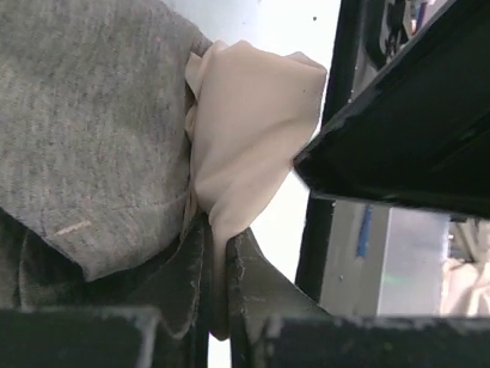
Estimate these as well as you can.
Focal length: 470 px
[request] Do I correct left or right to get aligned with the grey cloth seen at (14, 148)?
[A] right
[B] left
[reply] [B] left
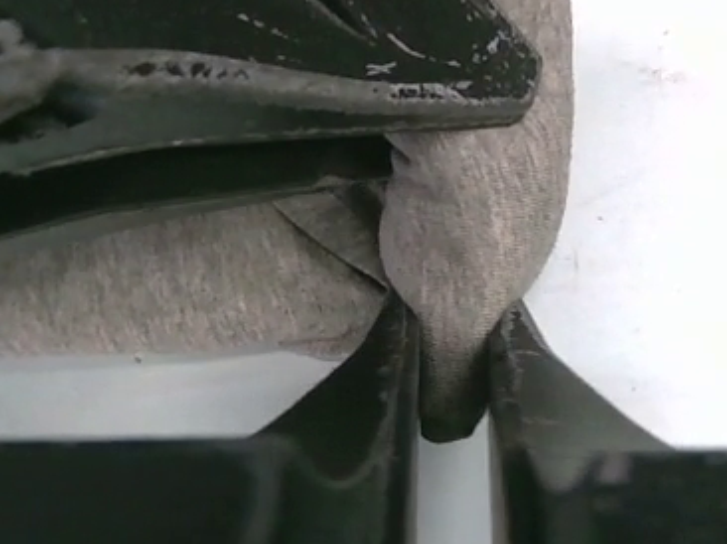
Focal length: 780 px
[request] Do I correct left or right to get aligned with the grey cloth seen at (287, 274)?
[A] left
[B] right
[reply] [A] left
